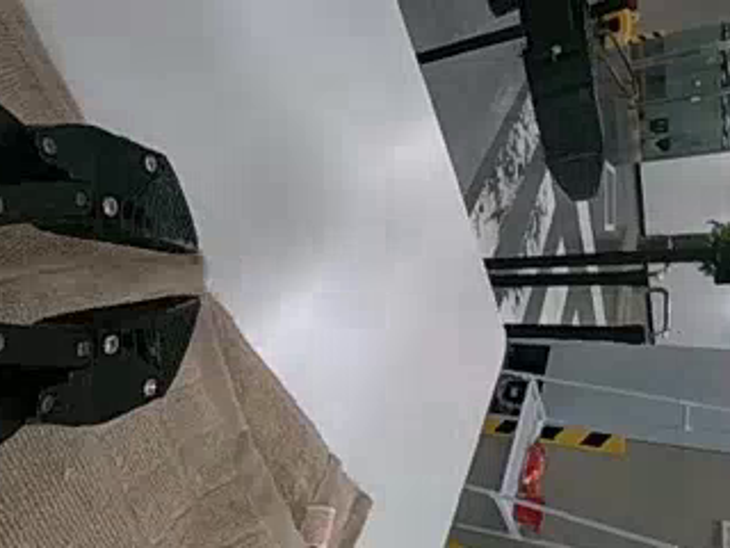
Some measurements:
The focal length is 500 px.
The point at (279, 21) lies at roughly 13.9 inches from the camera.
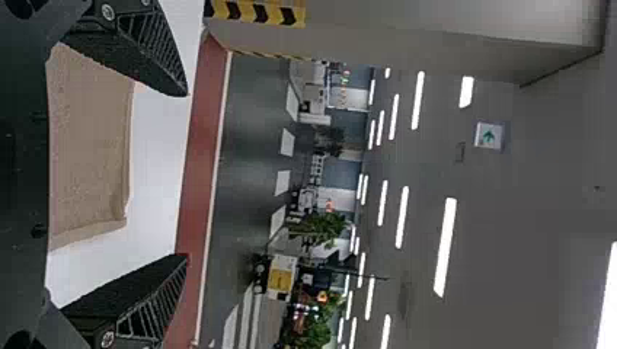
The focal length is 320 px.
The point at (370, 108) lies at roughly 526.3 inches from the camera.
